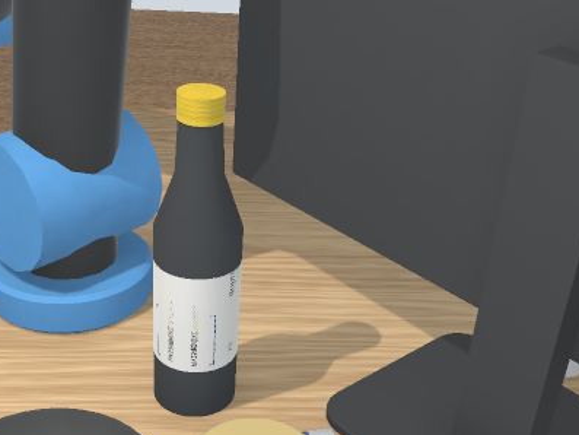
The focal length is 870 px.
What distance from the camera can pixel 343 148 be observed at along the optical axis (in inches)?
25.36

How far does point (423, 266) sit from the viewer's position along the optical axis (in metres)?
0.61

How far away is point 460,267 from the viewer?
591mm

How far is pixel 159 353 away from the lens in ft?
1.97

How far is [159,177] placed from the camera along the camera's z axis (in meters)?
0.71

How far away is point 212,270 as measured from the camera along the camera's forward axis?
55.9 centimetres

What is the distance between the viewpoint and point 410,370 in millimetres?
664

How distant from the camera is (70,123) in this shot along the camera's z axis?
62.6cm

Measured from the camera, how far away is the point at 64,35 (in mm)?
590
